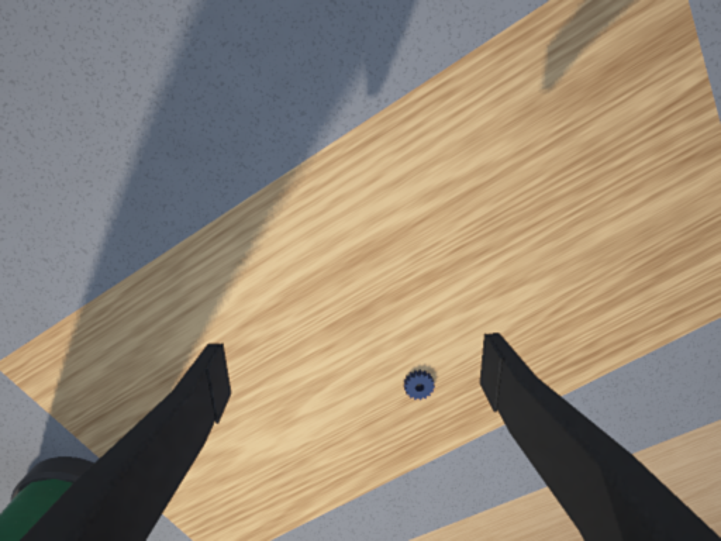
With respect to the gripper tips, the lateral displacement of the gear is 5.6 cm to the right.
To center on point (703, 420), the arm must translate right.
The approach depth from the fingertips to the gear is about 15.1 cm.
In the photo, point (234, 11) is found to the left of the gripper.
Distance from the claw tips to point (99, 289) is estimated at 25.5 cm.
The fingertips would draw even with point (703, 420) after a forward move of 16.3 cm.
